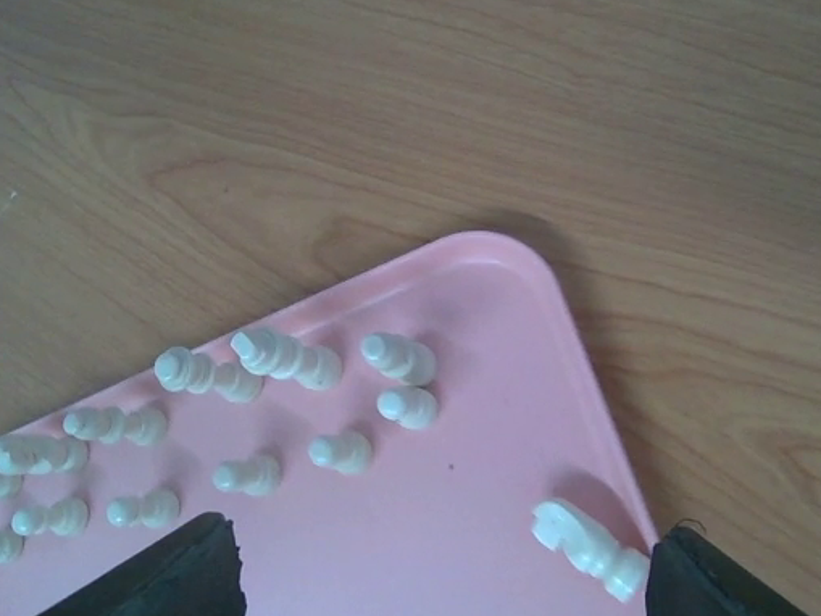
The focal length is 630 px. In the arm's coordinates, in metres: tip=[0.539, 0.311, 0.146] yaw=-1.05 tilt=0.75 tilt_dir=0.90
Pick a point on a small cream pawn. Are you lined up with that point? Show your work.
Small cream pawn: at (342, 453)
Where the gripper would land if it went straight down: (568, 519)
Error right in the picture ≈ -0.078 m
Error up in the picture ≈ 0.021 m
Picture right, in the arm's axes = (cos(yaw), sin(yaw)) = (cos(-1.05), sin(-1.05)) = (0.498, -0.867)
Picture up, in the arm's axes = (-sin(yaw), cos(yaw)) = (0.867, 0.498)
Move = error right × picture right + error up × picture up = -0.078 × (0.498, -0.867) + 0.021 × (0.867, 0.498) = (-0.021, 0.078) m
New position = tip + move = (0.539, 0.311) + (-0.021, 0.078) = (0.518, 0.389) m
Distance to move = √((-0.021)² + 0.078²) = 0.081 m
Lined up (within 0.02 m)? 0.081 ≥ 0.02, so no
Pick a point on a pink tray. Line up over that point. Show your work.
Pink tray: at (407, 599)
Where the gripper would land if it went straight down: (568, 519)
Error right in the picture ≈ -0.061 m
Error up in the picture ≈ -0.030 m
Picture right, in the arm's axes = (cos(yaw), sin(yaw)) = (cos(-1.05), sin(-1.05)) = (0.498, -0.867)
Picture up, in the arm's axes = (-sin(yaw), cos(yaw)) = (0.867, 0.498)
Move = error right × picture right + error up × picture up = -0.061 × (0.498, -0.867) + (-0.030) × (0.867, 0.498) = (-0.056, 0.038) m
New position = tip + move = (0.539, 0.311) + (-0.056, 0.038) = (0.483, 0.349) m
Distance to move = √((-0.056)² + 0.038²) = 0.068 m
Already lined up (within 0.02 m)? 0.068 ≥ 0.02, so no
